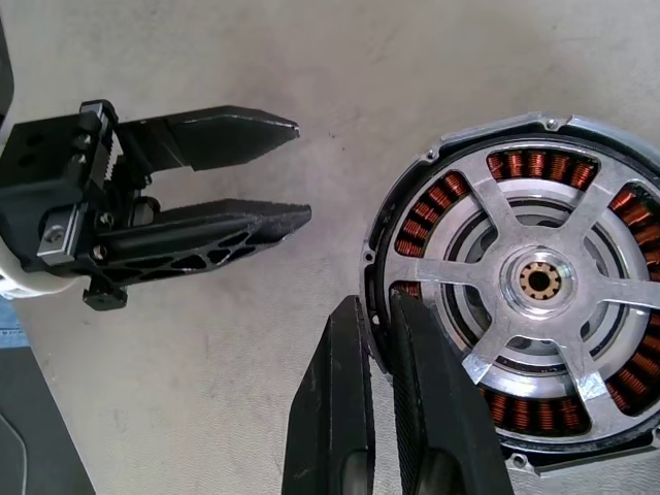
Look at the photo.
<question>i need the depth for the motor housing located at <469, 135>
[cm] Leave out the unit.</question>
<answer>10.2</answer>
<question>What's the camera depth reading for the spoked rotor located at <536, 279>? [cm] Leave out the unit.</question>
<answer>9.5</answer>
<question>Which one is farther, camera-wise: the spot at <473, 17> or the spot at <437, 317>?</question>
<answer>spot at <473, 17></answer>
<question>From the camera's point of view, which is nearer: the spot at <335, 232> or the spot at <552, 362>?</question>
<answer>spot at <552, 362></answer>
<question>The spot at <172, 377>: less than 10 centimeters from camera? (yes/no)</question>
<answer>no</answer>
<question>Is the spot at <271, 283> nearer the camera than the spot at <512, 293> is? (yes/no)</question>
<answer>no</answer>
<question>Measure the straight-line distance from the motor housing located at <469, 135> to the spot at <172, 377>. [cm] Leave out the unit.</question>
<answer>17.1</answer>
